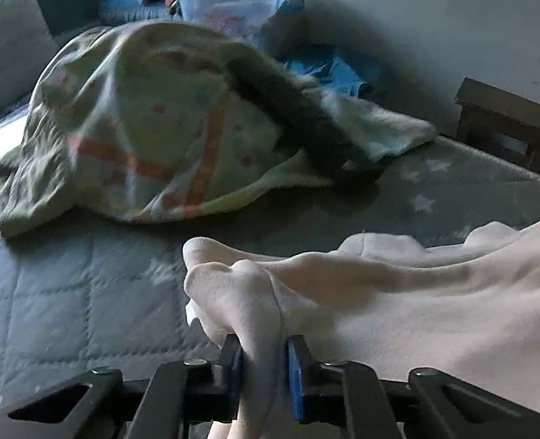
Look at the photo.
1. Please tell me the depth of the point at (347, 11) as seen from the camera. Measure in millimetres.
~1400 millimetres
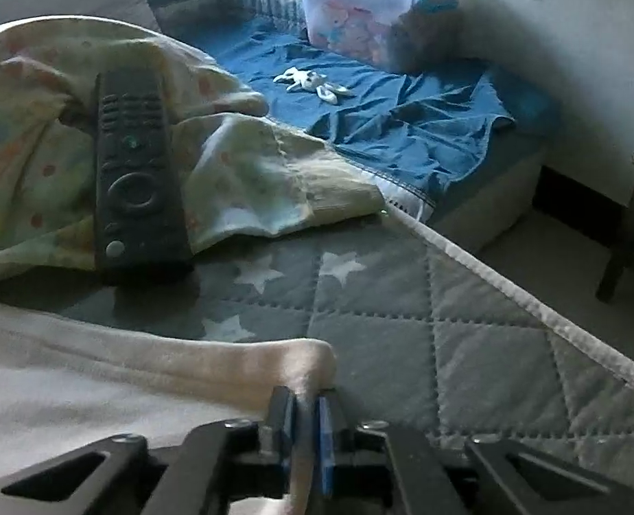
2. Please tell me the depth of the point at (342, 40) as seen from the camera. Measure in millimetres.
~1367 millimetres
